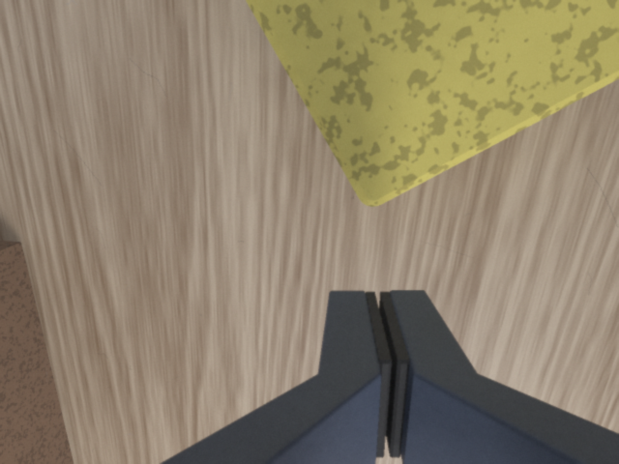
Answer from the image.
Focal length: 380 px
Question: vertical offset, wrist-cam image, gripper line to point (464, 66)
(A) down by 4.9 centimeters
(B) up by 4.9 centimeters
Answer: (B) up by 4.9 centimeters

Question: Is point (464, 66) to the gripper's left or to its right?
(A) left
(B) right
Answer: (B) right

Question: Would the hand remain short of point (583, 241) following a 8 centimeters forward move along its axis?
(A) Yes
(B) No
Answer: (B) No

